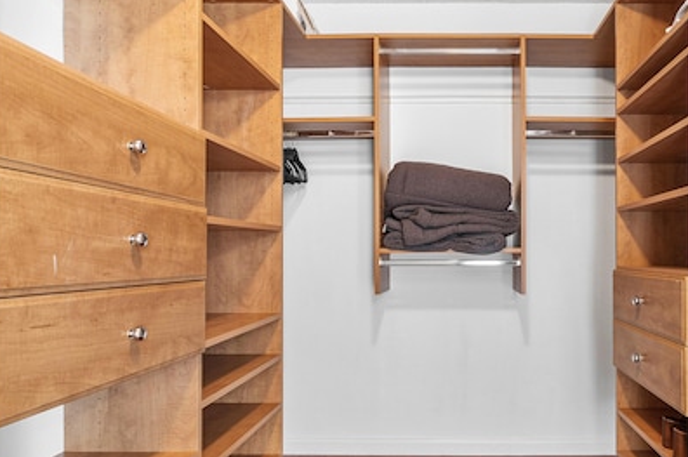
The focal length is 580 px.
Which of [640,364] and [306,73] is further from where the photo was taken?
[306,73]

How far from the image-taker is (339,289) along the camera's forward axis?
107 inches

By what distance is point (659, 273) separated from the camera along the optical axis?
1627mm

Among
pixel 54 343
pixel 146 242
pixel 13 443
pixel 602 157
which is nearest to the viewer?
pixel 54 343

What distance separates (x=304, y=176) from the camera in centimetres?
270

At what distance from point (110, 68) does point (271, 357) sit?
118 centimetres

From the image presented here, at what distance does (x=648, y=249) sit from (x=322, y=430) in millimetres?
1644

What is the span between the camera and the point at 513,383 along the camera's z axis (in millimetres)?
2565

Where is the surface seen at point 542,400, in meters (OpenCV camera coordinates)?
(0.91, 0.79, 2.53)

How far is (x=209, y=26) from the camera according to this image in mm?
1681

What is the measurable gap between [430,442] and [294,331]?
31.9 inches

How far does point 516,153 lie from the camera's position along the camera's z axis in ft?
8.16

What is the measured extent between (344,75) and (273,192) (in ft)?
2.50

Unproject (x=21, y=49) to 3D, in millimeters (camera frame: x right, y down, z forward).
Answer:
(-461, -259, 927)

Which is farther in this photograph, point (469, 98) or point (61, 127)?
point (469, 98)

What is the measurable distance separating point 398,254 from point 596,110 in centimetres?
116

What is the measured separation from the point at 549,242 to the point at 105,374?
6.59 ft

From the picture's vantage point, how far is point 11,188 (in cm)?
90

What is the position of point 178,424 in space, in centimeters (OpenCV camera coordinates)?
(-41, 50, 152)

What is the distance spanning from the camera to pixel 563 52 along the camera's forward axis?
2426mm

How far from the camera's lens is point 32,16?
159 cm

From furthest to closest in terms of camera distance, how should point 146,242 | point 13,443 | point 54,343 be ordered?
point 13,443
point 146,242
point 54,343

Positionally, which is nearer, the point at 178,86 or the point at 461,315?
the point at 178,86
